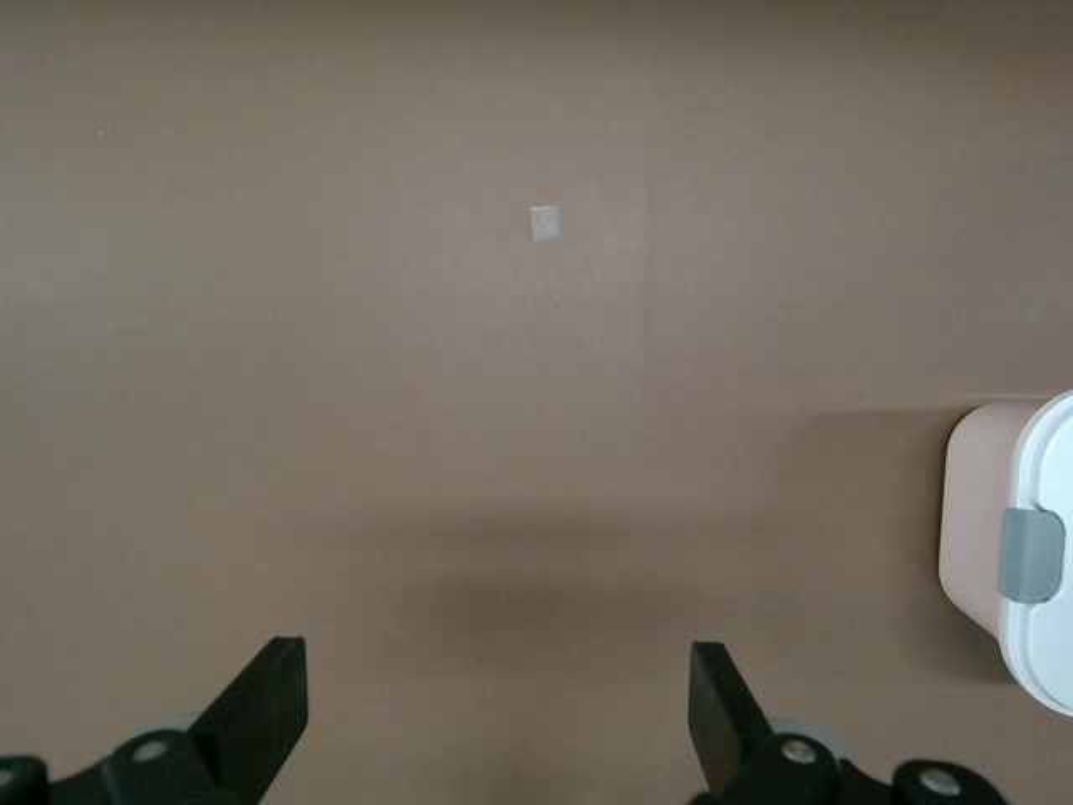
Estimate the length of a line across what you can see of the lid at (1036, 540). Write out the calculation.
Physical span ≈ 20.3 cm
Opposite edges: (1036, 413), (1036, 698)
Span in pixels = 698 − 413 = 285 px
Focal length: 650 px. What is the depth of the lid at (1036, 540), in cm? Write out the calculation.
Distance = focal length × physical span ÷ span in pixels = 650 × 20.3 ÷ 285 = 46.3 cm
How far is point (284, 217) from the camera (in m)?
0.558
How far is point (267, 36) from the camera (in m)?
0.541
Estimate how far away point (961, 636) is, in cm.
57.7
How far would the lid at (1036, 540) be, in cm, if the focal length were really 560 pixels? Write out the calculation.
Distance = focal length × physical span ÷ span in pixels = 560 × 20.3 ÷ 285 = 39.9 cm
